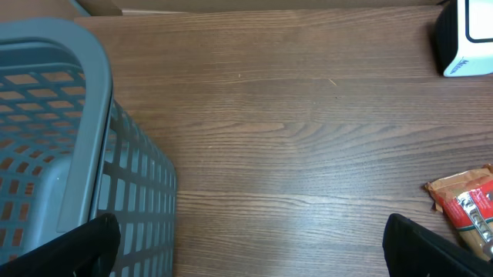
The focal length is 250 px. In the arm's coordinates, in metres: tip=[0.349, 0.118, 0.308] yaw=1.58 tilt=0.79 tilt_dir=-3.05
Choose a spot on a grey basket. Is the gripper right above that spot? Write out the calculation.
Grey basket: pixel (86, 168)
Where the gripper would land: (263, 226)
Gap right in the picture ≈ -0.099 m
Gap up in the picture ≈ 0.032 m
Picture right, in the arm's axes = (cos(yaw), sin(yaw)) = (cos(1.58), sin(1.58)) = (-0.009, 1.000)
Picture up, in the arm's axes = (-sin(yaw), cos(yaw)) = (-1.000, -0.009)
Move = gap right · picture right + gap up · picture up = -0.099 · (-0.009, 1.000) + 0.032 · (-1.000, -0.009) = (-0.031, -0.099) m
New position = tip + move = (0.349, 0.118) + (-0.031, -0.099) = (0.318, 0.019) m
Length of the move = √((-0.031)² + (-0.099)²) = 0.104 m
Lined up (within 0.02 m)? 0.104 ≥ 0.02, so no
